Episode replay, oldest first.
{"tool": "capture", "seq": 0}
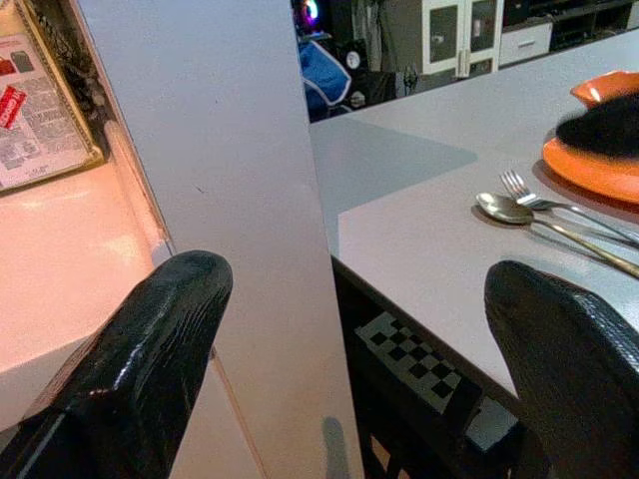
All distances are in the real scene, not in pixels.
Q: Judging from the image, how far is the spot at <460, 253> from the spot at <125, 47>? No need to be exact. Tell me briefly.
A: Around 29 cm, point to point.
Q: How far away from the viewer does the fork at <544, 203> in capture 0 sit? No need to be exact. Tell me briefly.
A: The depth is 39 cm.
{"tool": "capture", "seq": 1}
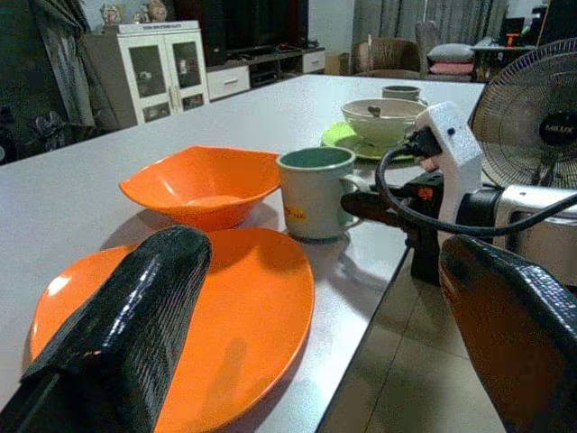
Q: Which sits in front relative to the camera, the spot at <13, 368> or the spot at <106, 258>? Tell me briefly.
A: The spot at <13, 368> sits closer.
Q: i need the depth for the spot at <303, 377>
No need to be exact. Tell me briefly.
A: Approximately 25 cm.
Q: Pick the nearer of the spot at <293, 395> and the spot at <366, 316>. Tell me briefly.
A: That's the spot at <293, 395>.
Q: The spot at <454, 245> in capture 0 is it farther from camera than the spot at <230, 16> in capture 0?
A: yes
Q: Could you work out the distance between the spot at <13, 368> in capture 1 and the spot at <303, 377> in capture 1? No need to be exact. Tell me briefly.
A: They're about 20 cm apart.
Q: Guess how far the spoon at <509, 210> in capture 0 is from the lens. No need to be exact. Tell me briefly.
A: Maybe 39 cm.
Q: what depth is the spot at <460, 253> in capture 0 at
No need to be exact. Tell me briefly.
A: Close to 35 cm.
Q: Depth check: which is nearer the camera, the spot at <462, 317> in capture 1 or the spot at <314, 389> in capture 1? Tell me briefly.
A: Closer: the spot at <462, 317> in capture 1
